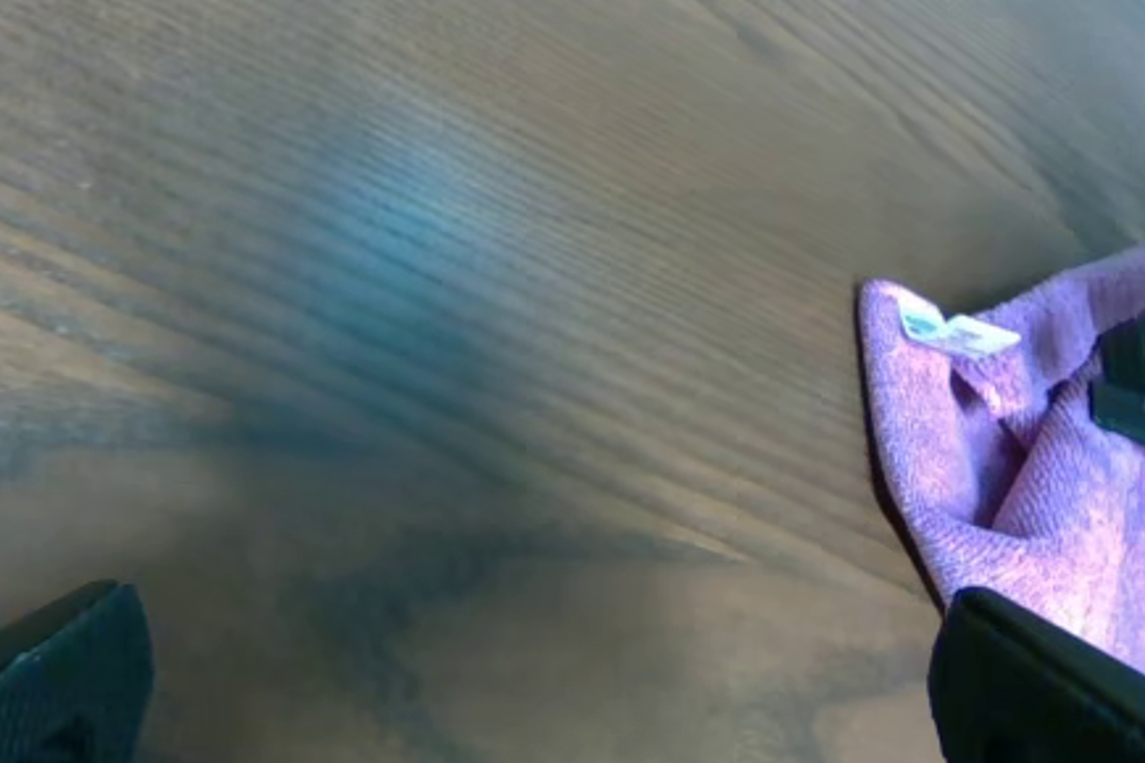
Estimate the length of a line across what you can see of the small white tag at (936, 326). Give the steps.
Physical size: about 3.6 cm
Edges: (898, 312), (1002, 351)
Size in pixels = sqrt((1002 - 898)^2 + (351 - 312)^2) = 111 px
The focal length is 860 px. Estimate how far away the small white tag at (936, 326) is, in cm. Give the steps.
Distance from the camera = focal length * physical size / size in pixels = 860 * 3.6 / 111 = 27.9 cm
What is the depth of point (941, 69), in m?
0.36
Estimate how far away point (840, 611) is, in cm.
22.9
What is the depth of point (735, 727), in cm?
20.2
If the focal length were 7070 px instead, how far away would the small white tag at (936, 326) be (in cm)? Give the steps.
Distance from the camera = focal length * physical size / size in pixels = 7070 * 3.6 / 111 = 229.3 cm
